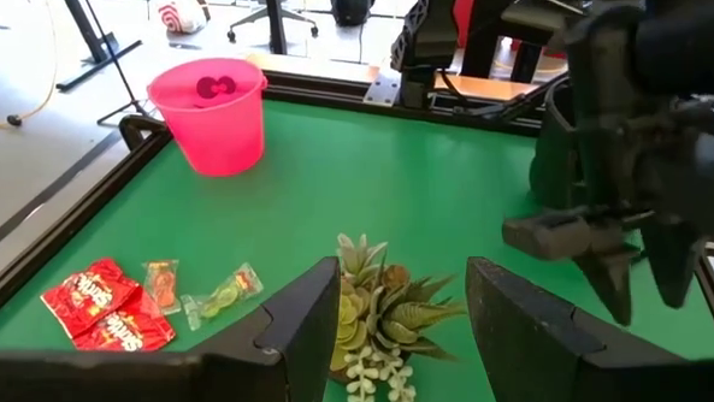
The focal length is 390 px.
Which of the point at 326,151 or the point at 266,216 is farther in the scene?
the point at 326,151

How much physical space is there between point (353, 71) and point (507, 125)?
0.304 metres

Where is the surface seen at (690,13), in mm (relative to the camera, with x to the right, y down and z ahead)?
(159, -89, 186)

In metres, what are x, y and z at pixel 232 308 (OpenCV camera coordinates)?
(-0.128, 0.111, 0.398)

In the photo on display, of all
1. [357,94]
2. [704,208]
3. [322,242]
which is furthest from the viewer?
[357,94]

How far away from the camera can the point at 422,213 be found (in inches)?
19.55

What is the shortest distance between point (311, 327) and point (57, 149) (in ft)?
8.087

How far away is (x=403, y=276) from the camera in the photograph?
0.304 m

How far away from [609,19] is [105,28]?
373.2 centimetres

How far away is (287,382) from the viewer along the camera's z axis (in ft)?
0.207

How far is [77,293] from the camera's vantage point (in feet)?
1.321

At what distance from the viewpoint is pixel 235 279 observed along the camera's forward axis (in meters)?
0.413

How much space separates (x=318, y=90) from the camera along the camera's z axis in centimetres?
71.0

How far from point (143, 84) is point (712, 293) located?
277.3cm

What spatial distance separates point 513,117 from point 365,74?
0.920ft

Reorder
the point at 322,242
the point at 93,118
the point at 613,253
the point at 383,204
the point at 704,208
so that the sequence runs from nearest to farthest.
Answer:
the point at 704,208 < the point at 613,253 < the point at 322,242 < the point at 383,204 < the point at 93,118

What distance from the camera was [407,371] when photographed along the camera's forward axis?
296 mm

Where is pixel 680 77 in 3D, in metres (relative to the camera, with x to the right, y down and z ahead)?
(0.166, -0.063, 0.200)

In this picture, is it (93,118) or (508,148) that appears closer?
(508,148)

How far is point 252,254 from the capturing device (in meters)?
0.450

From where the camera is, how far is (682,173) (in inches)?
8.47

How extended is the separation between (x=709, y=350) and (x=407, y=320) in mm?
317

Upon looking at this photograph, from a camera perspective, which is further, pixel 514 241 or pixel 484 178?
pixel 484 178
